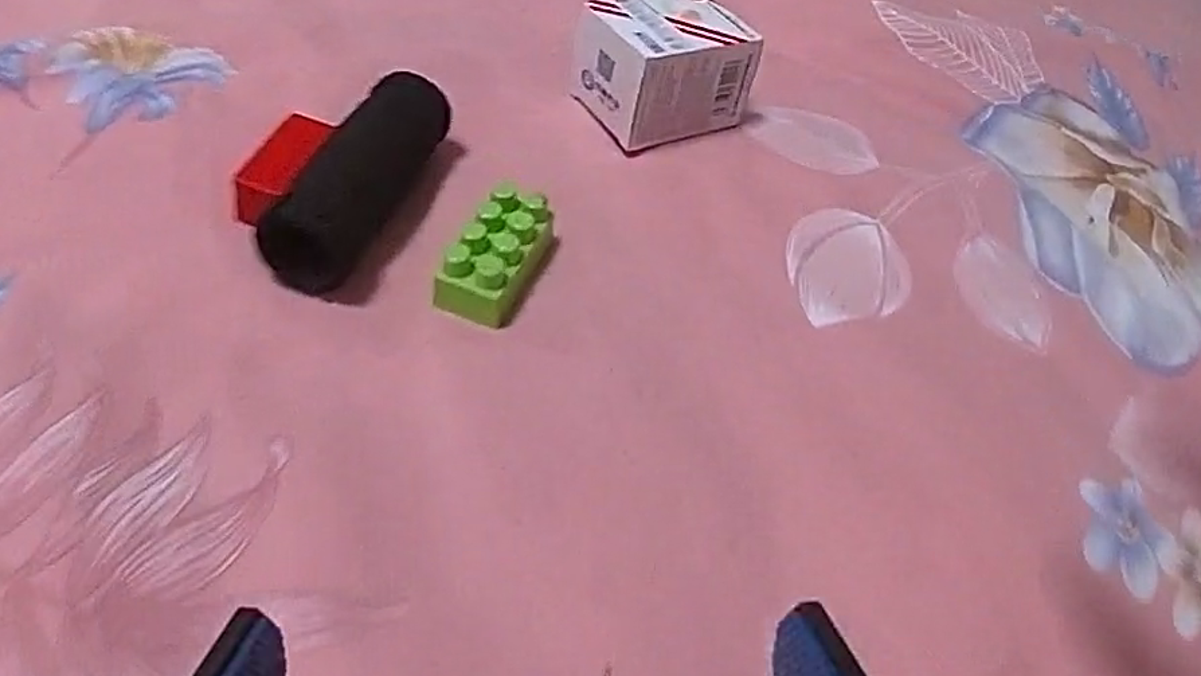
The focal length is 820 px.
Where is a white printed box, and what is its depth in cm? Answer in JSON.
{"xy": [669, 67], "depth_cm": 26.8}
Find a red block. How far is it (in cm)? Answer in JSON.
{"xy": [282, 164], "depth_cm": 25.1}
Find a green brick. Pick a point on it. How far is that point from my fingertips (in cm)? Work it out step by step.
Where the fingertips would meet: pixel (533, 626), depth ≈ 13.1 cm
Green brick: pixel (495, 256), depth ≈ 24.1 cm
Ahead = object depth - fingertip depth = 24.1 - 13.1 = 11.0 cm
Right of the fingertips ≈ -1.2 cm
Down from the fingertips ≈ -8.1 cm
Distance = √(ahead² + right² + down²) = √(11.0² + (-1.2)² + (-8.1)²) = 13.7 cm
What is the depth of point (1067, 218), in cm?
30.3
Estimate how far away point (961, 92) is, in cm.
34.6
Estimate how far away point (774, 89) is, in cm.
32.5
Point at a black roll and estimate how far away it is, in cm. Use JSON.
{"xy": [355, 183], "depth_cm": 24.0}
